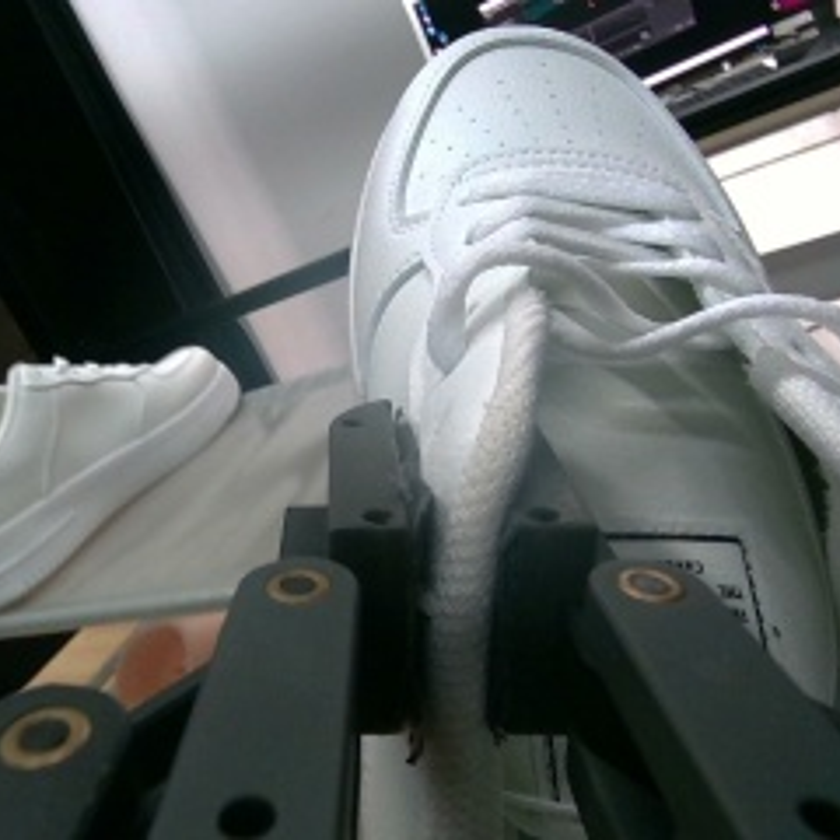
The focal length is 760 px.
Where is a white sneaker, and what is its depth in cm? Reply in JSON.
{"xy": [68, 435], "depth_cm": 45.6}
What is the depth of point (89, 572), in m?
0.40
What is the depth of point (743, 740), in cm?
5.4
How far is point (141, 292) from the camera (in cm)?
153.4
